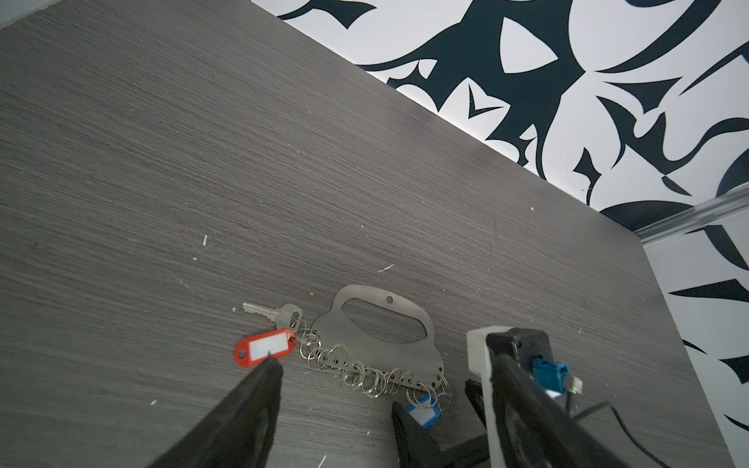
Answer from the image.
Does the red tag at pixel (265, 347) lie left or right of the jaws?
A. left B. right
A.
Robot, how far forward along the gripper's pointing direction is the silver key at pixel (271, 313) from your fingertips?
A. 0.07 m B. 0.04 m C. 0.12 m
C.
Could you estimate how far the blue tag at pixel (423, 413) is from the fingertips of the gripper?
A. 0.21 m B. 0.13 m
A.
Is the tool tip left of the silver key at pixel (271, 313)?
A. Yes B. No
B.
In the approach direction, what's the distance between the fingertips and the red tag at pixel (265, 347)?
A. 0.10 m B. 0.17 m C. 0.03 m D. 0.06 m
A.
